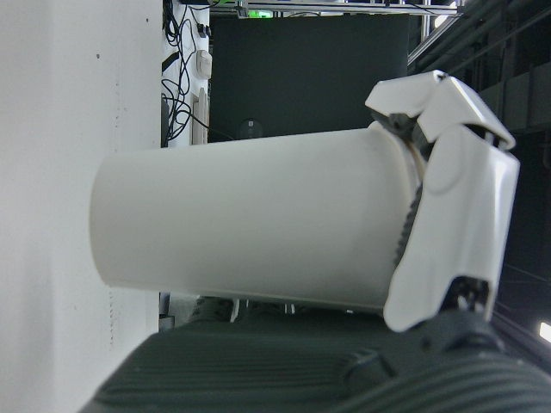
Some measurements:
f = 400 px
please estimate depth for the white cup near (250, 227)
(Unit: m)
0.115 metres
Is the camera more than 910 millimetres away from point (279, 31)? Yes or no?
no
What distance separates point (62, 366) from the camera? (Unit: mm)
274 millimetres
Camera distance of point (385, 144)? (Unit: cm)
11.5 centimetres
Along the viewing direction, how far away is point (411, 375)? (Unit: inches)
2.6 inches
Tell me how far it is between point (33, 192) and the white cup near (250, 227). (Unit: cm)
18.5 centimetres
